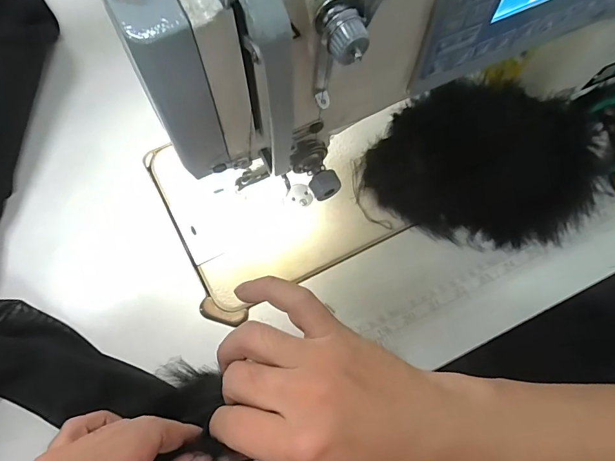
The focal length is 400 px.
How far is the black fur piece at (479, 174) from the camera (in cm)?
35.5
